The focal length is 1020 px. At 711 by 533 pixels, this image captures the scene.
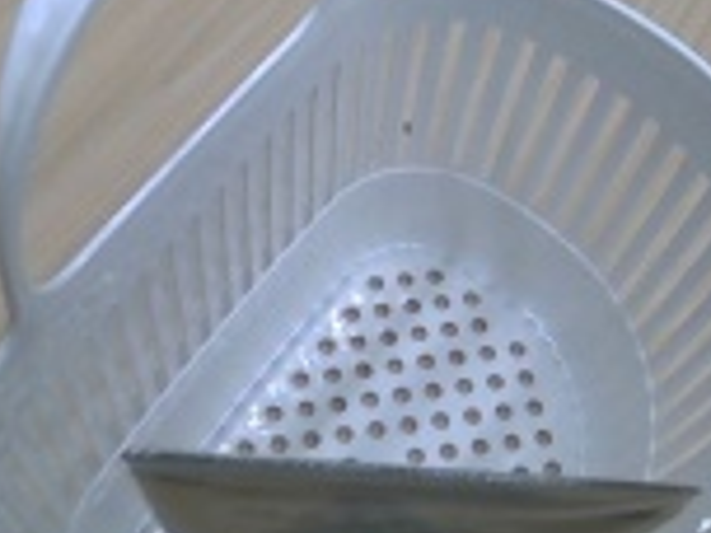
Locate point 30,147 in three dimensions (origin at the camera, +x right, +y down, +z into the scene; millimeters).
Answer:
(-44, -16, 135)

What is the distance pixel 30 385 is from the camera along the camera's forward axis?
17.0cm

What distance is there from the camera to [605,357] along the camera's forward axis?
260 mm

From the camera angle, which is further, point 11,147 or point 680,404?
point 680,404

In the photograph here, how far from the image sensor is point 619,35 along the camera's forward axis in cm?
20.9

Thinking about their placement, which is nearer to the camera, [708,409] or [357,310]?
[708,409]

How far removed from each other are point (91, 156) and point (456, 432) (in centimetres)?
13.6

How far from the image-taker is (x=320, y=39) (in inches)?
8.03

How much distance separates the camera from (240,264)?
23.1cm

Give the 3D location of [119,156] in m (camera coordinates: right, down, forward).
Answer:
(-0.072, -0.033, 0.305)

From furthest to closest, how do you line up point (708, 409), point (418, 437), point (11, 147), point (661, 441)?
1. point (418, 437)
2. point (661, 441)
3. point (708, 409)
4. point (11, 147)

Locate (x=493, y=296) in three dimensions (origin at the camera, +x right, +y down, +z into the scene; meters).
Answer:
(0.037, 0.008, 0.285)

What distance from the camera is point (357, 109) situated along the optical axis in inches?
9.31

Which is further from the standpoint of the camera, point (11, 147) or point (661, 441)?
point (661, 441)

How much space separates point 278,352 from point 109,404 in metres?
0.069

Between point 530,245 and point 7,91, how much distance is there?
166 millimetres

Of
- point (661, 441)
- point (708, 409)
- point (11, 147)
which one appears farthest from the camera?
point (661, 441)

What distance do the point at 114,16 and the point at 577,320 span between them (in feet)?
0.587

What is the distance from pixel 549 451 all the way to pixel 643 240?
62 millimetres

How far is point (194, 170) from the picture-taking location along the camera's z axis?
187mm

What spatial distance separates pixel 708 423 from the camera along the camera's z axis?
0.691 ft

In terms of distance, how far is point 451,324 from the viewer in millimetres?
281

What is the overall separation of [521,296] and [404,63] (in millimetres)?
82
